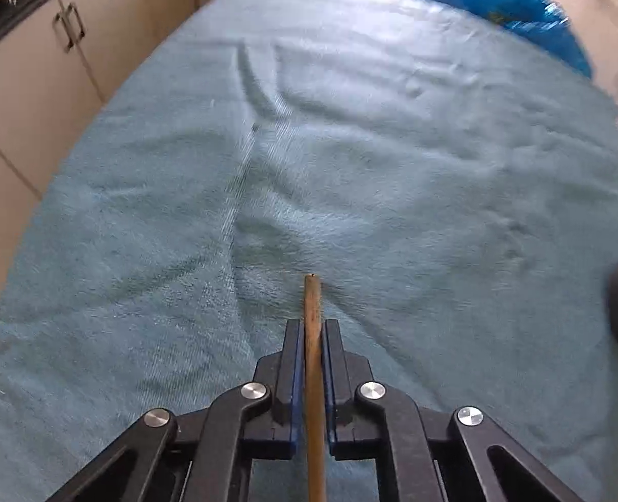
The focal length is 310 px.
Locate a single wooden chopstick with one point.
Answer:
(315, 366)

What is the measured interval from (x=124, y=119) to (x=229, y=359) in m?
0.18

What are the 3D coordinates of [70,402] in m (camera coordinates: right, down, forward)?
(-0.121, 0.076, 0.110)

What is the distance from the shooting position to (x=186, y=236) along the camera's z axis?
5.99 inches

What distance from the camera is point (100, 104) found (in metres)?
0.79

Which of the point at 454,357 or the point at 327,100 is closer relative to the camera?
the point at 454,357

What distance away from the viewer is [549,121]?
223 millimetres

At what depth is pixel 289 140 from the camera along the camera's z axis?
182 millimetres

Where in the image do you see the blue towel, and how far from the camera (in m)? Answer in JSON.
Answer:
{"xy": [367, 152], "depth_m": 0.181}

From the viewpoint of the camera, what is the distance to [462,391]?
5.03 inches

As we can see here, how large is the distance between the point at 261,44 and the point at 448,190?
200 mm

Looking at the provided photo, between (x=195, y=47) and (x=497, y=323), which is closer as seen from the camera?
(x=497, y=323)

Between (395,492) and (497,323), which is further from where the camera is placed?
(497,323)

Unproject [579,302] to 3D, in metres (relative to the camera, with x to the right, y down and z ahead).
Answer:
(0.181, 0.035, 0.149)

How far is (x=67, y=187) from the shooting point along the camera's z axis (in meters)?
0.16

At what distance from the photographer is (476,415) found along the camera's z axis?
0.208 feet

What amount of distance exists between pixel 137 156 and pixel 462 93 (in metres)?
0.26

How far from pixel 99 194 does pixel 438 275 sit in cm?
20.0

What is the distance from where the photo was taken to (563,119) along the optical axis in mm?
230
